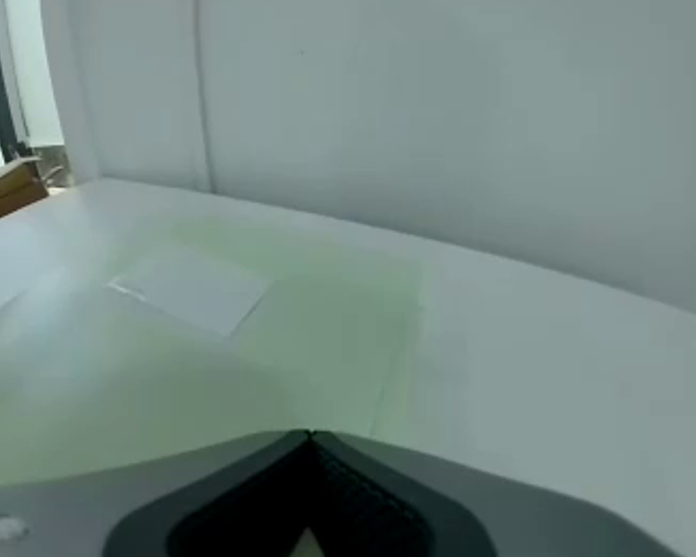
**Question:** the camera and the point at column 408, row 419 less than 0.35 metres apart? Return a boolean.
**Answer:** true

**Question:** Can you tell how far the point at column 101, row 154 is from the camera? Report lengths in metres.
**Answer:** 0.533

